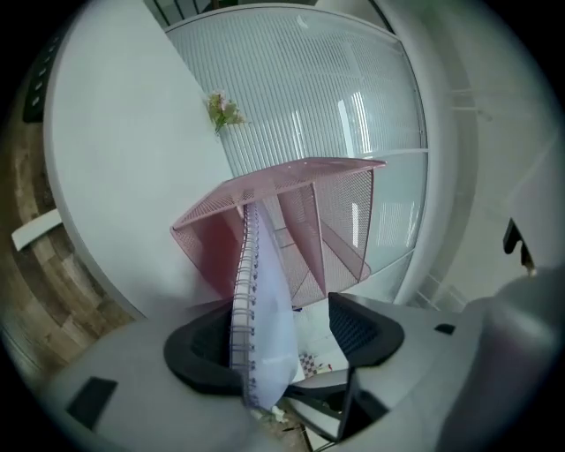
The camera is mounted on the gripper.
shallower of the spot at pixel (392, 136) and the spot at pixel (334, 346)	the spot at pixel (392, 136)
lens-to-spot at pixel (200, 273) distance	0.157 m
the spot at pixel (281, 121) camera depth	0.519 m
camera-to-spot at pixel (223, 150) distance	0.497 m
depth difference (the spot at pixel (237, 147) farther than the spot at pixel (176, 154))	0.368 m
estimated 3D distance, the spot at pixel (281, 121) to the spot at pixel (392, 136)	0.769 m
